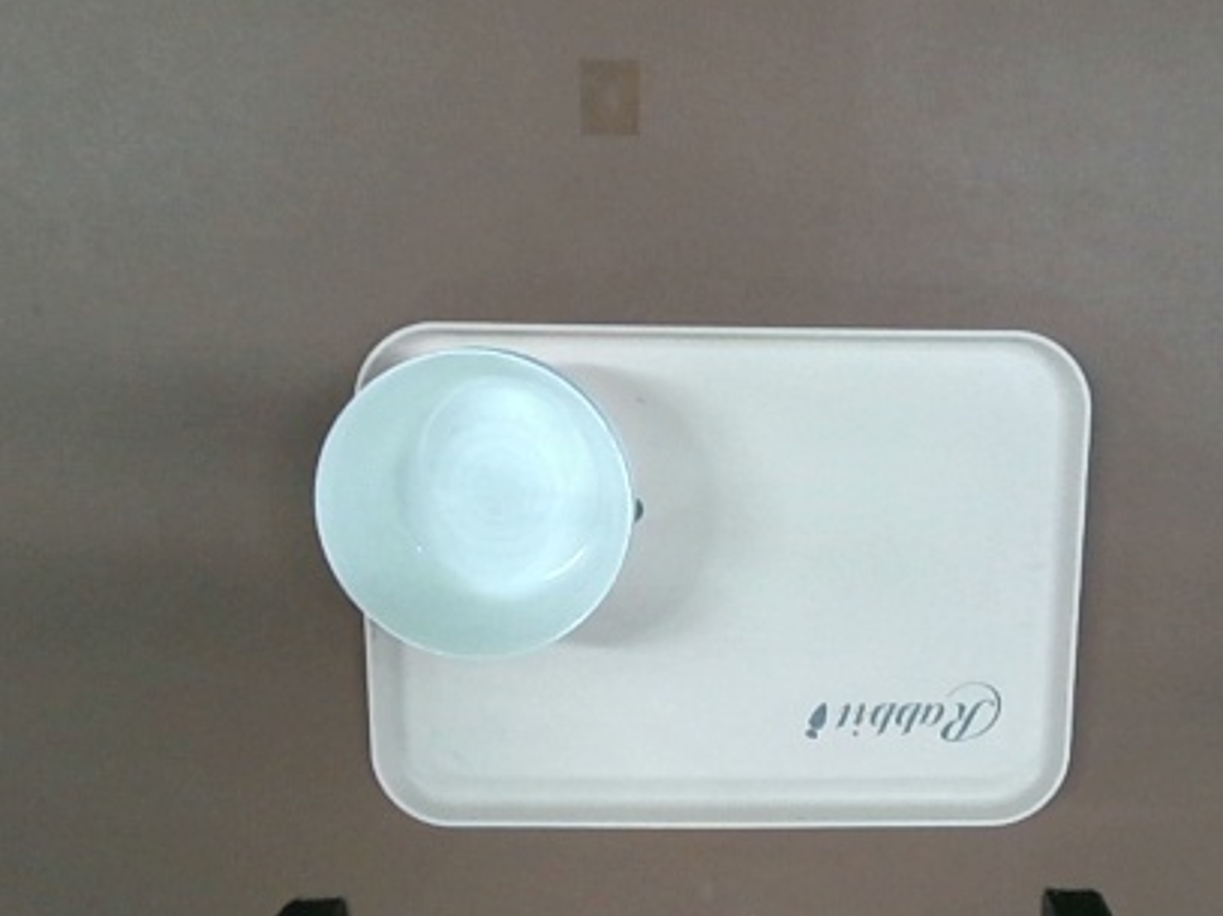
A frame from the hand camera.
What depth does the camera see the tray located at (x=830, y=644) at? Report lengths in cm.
Somewhere near 51.2 cm.
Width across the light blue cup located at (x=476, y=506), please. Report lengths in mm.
Something like 120 mm.
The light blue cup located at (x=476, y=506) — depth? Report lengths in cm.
Somewhere near 48.2 cm.
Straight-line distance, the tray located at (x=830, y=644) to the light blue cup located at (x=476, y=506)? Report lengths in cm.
About 16.3 cm apart.
